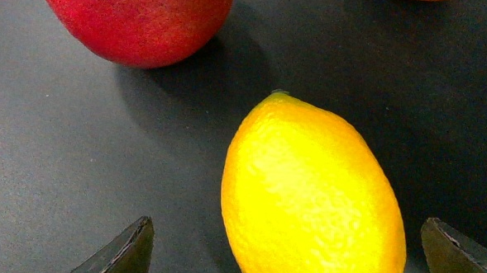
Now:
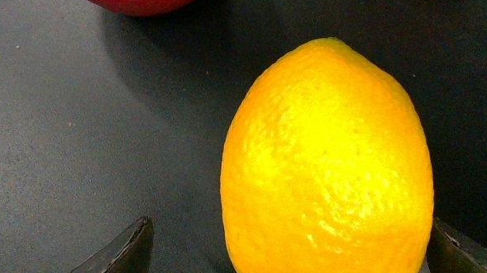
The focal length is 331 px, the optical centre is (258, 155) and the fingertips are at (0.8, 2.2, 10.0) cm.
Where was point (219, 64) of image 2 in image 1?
[217, 104]
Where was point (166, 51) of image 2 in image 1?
[171, 94]
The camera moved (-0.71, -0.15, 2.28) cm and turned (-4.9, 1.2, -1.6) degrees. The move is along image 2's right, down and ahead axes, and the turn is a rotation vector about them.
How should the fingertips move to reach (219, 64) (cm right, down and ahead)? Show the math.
Same point in image 1: (217, 104)
Lens distortion: small
Corrected for the turn = (217, 104) rotated by (4.9, -1.2, 1.6) degrees = (211, 73)
Parallax in y = 73 - 64 = 9 px, too small to triangulate
Depth by eye ~ 15.9 cm
Right of the camera = (x - centre x) * depth / focal length = (219 - 258) * 15.9 / 331 = -1.9 cm
Down from the camera = (y - centre y) * depth / focal length = (64 - 155) * 15.9 / 331 = -4.4 cm
From the fingertips = (right, down, depth) - fingertips = (-1.9, -4.4, 15.9) - (0.8, 2.2, 10.0) = (-2.7, -6.6, 5.9) cm
Would the fingertips close on that exact spot? no
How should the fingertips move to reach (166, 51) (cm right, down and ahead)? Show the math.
Same point in image 1: (171, 94)
Lens distortion: small
Corrected for the turn = (171, 94) rotated by (4.9, -1.2, 1.6) degrees = (164, 61)
Parallax in y = 61 - 51 = 10 px
Pixels from centre = 61 - 155 = -94 px
Depth = (focal length * move down - pixels from centre * move ahead) / parallax = (331 * (-0.15) - (-94) * 2.28) / 10 = (-49.65 - (-214.32)) / 10 = 164.67 / 10 = 16.5 cm
Right of the camera = (x - centre x) * depth / focal length = (166 - 258) * 16.5 / 331 = -4.6 cm
Down from the camera = (y - centre y) * depth / focal length = (51 - 155) * 16.5 / 331 = -5.2 cm
From the fingertips = (right, down, depth) - fingertips = (-4.6, -5.2, 16.5) - (0.8, 2.2, 10.0) = (-5.4, -7.4, 6.5) cm
Would the fingertips close on that exact spot? no
